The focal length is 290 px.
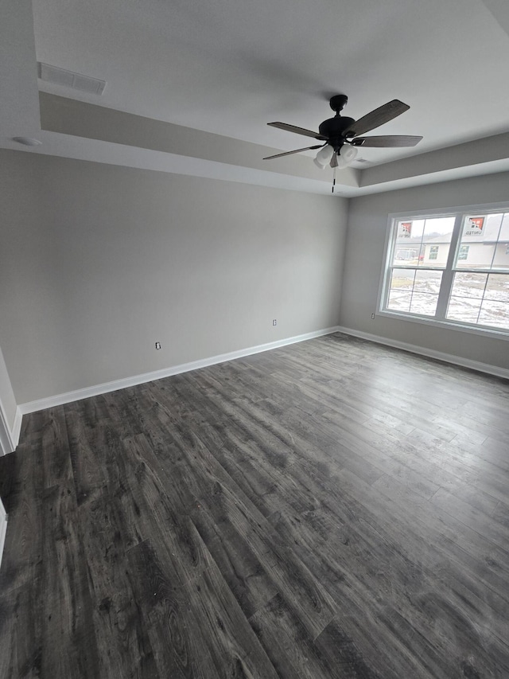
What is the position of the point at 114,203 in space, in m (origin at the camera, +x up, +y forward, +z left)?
(1.51, 3.17, 1.55)

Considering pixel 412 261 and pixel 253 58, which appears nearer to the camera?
pixel 253 58

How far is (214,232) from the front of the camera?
395 cm

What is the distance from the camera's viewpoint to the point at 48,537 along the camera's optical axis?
172cm

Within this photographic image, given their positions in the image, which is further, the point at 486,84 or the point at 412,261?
the point at 412,261

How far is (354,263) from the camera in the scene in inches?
223

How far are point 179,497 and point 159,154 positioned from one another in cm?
307

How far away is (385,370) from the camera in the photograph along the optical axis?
4160mm

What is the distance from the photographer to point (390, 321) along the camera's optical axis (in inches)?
205

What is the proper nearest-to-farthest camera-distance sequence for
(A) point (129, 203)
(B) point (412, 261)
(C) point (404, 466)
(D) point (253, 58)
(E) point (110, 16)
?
(E) point (110, 16) < (D) point (253, 58) < (C) point (404, 466) < (A) point (129, 203) < (B) point (412, 261)

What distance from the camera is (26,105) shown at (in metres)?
1.84

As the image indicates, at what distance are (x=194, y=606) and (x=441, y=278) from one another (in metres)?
4.99

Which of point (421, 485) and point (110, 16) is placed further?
point (421, 485)

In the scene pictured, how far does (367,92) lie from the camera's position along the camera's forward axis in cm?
231

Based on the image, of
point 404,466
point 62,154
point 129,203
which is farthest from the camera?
point 129,203

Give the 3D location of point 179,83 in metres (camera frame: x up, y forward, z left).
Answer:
(1.93, 2.16, 0.57)

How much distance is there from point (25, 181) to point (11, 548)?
2987 mm

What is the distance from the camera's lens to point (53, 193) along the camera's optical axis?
284cm

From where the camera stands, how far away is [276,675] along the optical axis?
1.15m

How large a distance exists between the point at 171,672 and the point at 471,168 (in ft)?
16.8

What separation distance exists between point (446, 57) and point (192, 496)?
3.44 metres

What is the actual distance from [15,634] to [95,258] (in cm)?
300

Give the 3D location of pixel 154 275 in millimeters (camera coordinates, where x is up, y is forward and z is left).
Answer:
(810, 3588, 1254)
